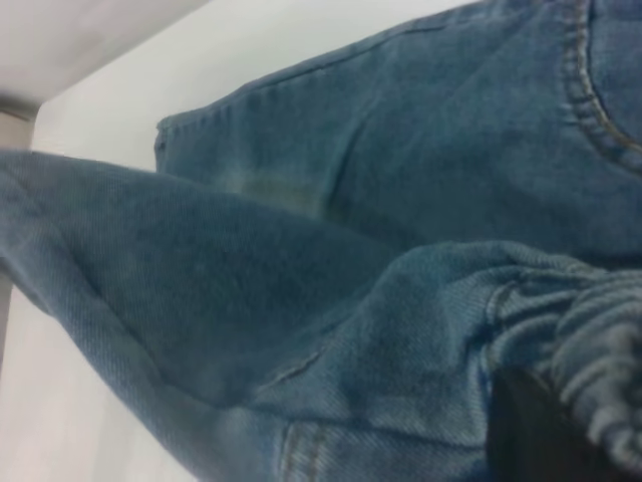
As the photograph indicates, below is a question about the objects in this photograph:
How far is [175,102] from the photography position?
0.569 m

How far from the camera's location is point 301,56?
426 mm

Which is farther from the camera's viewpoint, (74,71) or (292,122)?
(74,71)

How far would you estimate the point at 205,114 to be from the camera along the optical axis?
49.4cm

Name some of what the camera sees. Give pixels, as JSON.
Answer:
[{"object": "waistband", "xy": [602, 367]}]

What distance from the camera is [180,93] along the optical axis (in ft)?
1.850

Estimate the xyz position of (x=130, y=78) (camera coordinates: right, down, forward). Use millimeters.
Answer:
(-198, -179, 656)

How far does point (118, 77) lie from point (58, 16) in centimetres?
11.0

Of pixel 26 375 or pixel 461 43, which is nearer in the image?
pixel 461 43

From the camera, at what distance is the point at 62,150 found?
0.786 metres

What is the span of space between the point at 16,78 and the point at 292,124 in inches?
25.95

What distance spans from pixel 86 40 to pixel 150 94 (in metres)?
0.210

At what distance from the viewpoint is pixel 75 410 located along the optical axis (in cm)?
61.0

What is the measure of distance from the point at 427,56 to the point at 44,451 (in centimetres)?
57.4

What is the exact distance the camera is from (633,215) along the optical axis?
25.8 centimetres

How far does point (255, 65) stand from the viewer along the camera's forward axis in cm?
47.1

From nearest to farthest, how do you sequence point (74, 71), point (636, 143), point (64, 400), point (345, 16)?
point (636, 143), point (345, 16), point (64, 400), point (74, 71)

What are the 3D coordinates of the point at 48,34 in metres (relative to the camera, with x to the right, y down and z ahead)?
(-0.326, -0.258, 0.750)
